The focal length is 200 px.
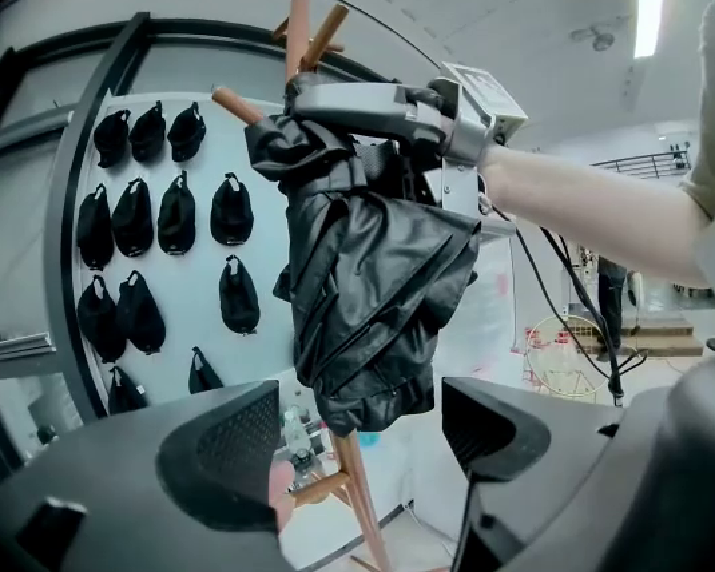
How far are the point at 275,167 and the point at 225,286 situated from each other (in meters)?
0.618

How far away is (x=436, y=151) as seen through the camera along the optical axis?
136 mm

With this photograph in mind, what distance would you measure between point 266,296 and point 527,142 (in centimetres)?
354.1

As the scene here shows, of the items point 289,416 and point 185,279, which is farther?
point 289,416

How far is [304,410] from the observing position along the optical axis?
758mm

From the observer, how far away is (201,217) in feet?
1.930

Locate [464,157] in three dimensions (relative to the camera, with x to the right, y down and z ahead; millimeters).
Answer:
(81, -100, 127)

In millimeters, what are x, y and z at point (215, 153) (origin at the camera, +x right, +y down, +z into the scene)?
(-546, -500, 597)

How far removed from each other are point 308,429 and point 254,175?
41.15 inches

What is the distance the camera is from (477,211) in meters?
0.130

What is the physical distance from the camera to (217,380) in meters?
0.592

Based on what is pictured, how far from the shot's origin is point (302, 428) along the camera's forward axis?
26.01 inches

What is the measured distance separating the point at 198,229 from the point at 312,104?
69.6 cm

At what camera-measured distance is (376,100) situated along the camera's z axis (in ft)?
0.384

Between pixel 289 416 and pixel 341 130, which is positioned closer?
pixel 341 130

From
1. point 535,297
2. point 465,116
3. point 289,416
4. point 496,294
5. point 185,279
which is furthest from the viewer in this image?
point 535,297

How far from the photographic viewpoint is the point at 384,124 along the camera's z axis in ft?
0.412

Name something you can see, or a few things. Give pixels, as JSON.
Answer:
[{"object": "coat rack", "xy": [369, 527]}, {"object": "black folded umbrella", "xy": [370, 300]}]
